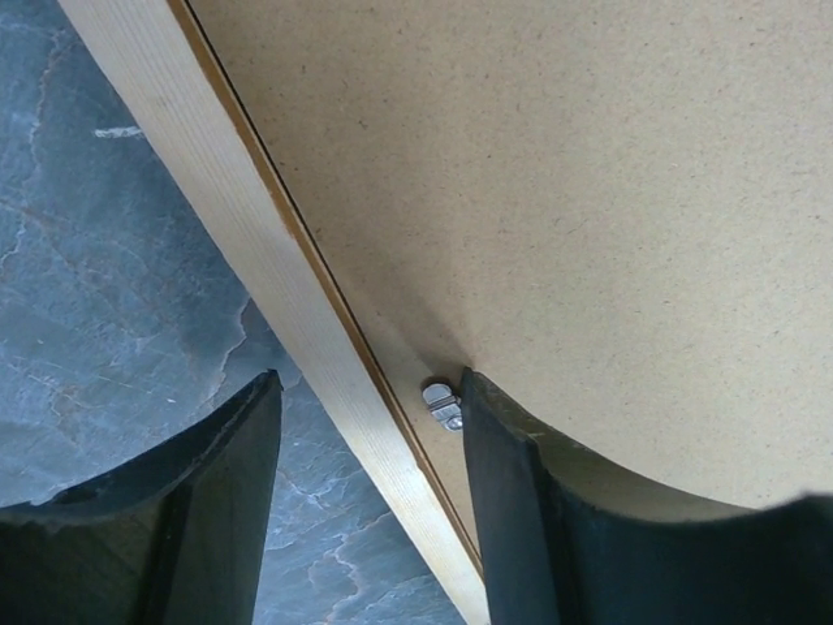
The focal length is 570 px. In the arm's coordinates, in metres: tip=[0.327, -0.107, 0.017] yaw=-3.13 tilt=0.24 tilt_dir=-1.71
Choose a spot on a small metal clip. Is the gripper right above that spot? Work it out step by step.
Small metal clip: pixel (444, 404)
Where the gripper would land: (371, 384)
Error right in the image ≈ 0.021 m
Error up in the image ≈ -0.010 m
Image right, in the arm's axes = (cos(yaw), sin(yaw)) = (cos(-3.13), sin(-3.13)) = (-1.000, -0.012)
Image up, in the arm's axes = (-sin(yaw), cos(yaw)) = (0.012, -1.000)
Move = error right × image right + error up × image up = 0.021 × (-1.000, -0.012) + (-0.010) × (0.012, -1.000) = (-0.021, 0.010) m
Goal = tip + move = (0.327, -0.107) + (-0.021, 0.010) = (0.306, -0.097) m
Distance to move = √((-0.021)² + 0.010²) = 0.023 m
Lined up (within 0.02 m)? 0.023 ≥ 0.02, so no
